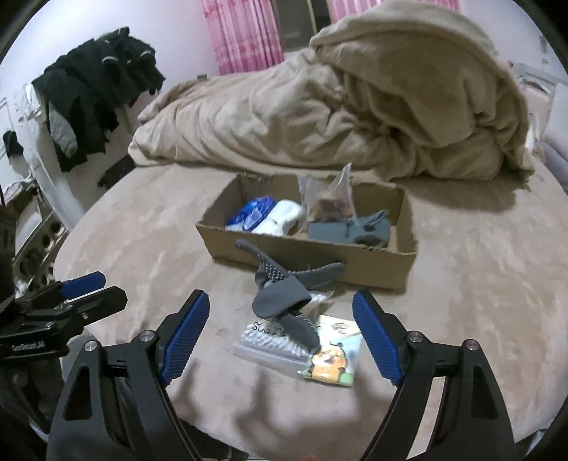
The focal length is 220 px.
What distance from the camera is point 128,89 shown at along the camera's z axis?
1050mm

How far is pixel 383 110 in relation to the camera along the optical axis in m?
0.304

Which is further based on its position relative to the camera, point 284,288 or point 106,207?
point 106,207

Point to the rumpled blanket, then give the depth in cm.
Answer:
(355, 117), 34.9 cm

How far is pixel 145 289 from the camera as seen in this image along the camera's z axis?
10.91 inches

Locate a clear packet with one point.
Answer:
[266, 342]

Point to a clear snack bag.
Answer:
[332, 202]

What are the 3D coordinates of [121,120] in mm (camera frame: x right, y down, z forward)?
(-1236, -878, 1198)

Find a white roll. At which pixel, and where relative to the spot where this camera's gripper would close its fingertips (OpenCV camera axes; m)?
[280, 216], offset (-0.002, -0.059, 0.165)

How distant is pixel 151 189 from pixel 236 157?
0.863 ft

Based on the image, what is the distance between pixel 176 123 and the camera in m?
0.529

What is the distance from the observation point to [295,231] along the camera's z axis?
1.022 feet

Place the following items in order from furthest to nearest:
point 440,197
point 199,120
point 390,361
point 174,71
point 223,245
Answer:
1. point 174,71
2. point 199,120
3. point 440,197
4. point 223,245
5. point 390,361

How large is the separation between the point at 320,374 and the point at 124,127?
6.391 ft

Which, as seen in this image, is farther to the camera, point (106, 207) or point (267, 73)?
point (267, 73)

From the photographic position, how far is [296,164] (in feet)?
1.377

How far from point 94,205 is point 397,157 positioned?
0.891m

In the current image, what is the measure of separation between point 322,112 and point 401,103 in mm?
147

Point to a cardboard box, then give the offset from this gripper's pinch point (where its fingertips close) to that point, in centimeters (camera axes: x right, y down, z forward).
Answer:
(305, 254), offset (2.3, -1.5, 9.1)

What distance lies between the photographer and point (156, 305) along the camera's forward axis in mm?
256

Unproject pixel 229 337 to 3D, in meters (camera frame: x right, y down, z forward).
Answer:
(-0.057, 0.116, 0.220)

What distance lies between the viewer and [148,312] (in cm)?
24.9

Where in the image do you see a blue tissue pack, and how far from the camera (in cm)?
[252, 210], 31.5 cm
